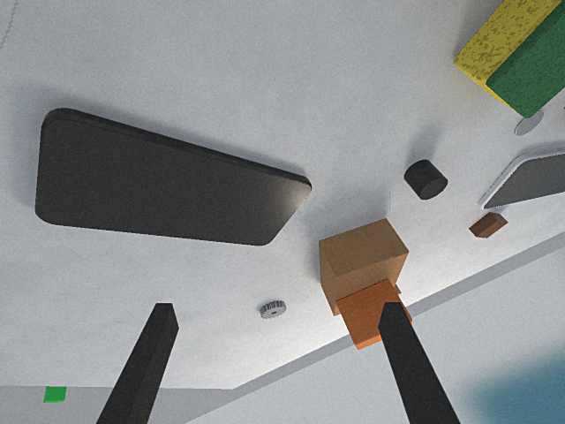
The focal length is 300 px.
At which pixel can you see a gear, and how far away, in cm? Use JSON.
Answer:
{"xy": [273, 309], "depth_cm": 36.6}

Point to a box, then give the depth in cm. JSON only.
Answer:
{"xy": [359, 260], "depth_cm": 27.3}

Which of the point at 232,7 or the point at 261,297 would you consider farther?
the point at 261,297

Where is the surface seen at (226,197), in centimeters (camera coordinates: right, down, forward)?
(-3.8, -1.0, 19.9)

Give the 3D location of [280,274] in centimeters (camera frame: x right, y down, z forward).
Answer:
(-0.2, 6.8, 32.0)

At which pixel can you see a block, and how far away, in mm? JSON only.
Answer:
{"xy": [367, 312], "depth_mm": 292}

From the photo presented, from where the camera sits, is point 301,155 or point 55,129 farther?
point 301,155

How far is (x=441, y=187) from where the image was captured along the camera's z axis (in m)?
0.24

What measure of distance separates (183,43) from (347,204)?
0.585ft

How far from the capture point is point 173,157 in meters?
0.16

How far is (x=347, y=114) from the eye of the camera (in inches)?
7.40

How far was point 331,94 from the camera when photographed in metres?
0.17

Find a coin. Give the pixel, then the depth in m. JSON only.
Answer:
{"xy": [528, 124], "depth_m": 0.250}

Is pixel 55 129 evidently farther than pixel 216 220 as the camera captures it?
No

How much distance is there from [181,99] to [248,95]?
0.04m

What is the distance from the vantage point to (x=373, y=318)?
0.29m

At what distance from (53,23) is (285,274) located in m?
0.27

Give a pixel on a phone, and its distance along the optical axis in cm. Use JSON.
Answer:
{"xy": [157, 184], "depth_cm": 17.4}

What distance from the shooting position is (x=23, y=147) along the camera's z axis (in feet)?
0.47

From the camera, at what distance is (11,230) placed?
0.18 meters

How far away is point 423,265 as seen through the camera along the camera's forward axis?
1.419 feet

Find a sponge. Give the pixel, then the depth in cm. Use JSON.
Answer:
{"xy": [519, 54], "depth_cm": 15.0}

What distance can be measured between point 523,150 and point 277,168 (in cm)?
24.9
